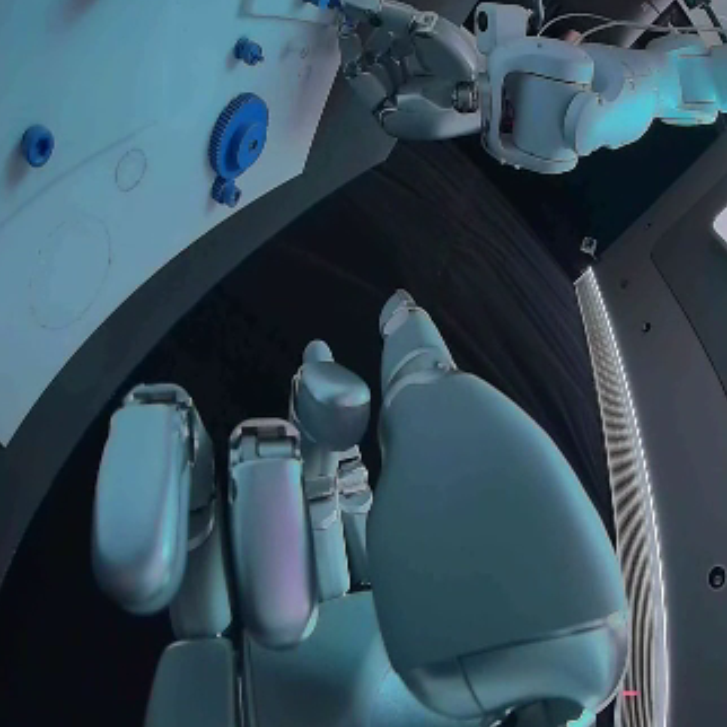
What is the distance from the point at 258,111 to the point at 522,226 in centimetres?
275.1

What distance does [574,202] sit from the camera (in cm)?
238.7

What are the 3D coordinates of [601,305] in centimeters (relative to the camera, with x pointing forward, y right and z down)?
(202.1, 193.4, -44.1)

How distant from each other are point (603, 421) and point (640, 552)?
0.74 meters

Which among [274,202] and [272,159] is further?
[274,202]

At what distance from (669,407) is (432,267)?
1.39 metres

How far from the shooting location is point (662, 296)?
144.6 centimetres

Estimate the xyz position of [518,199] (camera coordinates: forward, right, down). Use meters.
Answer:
(2.604, 1.463, -1.324)

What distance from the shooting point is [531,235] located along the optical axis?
2.42 meters

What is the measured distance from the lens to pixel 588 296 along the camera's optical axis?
2.26 meters

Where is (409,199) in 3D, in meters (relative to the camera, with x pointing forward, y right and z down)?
(1.263, 0.190, -0.576)

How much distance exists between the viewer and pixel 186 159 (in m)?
0.19

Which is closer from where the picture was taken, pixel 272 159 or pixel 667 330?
pixel 272 159

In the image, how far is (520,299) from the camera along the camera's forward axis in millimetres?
1467

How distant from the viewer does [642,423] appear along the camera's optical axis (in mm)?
1174

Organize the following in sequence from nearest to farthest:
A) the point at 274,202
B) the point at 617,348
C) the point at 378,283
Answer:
the point at 274,202
the point at 378,283
the point at 617,348

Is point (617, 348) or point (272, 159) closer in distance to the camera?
point (272, 159)

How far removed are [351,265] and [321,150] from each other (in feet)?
1.28

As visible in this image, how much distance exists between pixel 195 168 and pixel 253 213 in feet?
0.47

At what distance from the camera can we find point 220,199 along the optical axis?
0.24 metres

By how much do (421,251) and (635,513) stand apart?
1.33 m

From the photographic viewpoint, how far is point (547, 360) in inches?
51.47

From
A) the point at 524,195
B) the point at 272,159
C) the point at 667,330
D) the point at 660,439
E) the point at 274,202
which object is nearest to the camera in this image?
the point at 272,159
